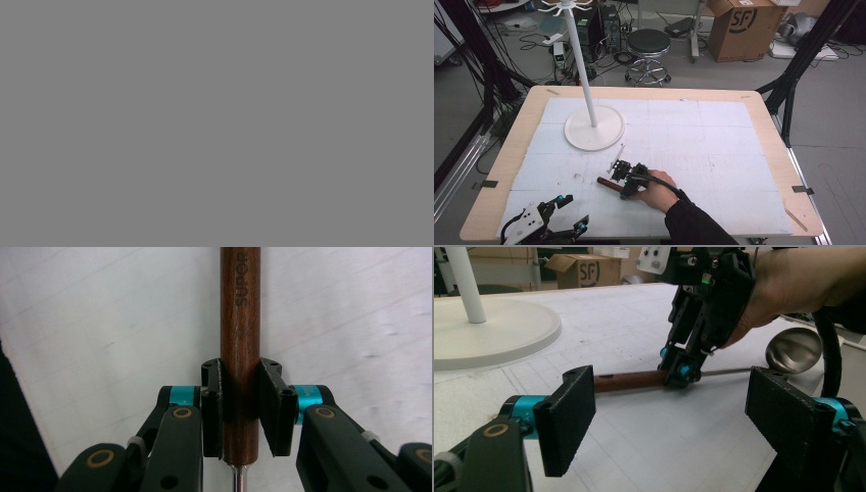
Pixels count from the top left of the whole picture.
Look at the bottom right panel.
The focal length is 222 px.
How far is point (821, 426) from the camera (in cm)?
6.6
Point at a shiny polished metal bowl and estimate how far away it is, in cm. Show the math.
Location: (793, 350)
Opposite edges: (793, 328), (793, 374)
Span in pixels = 374 − 328 = 46 px
Real span ≈ 6.4 cm
Distance from the camera = focal length × real span / span in pixels = 222 × 6.4 / 46 = 30.9 cm
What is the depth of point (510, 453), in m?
0.052
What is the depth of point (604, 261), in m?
1.899
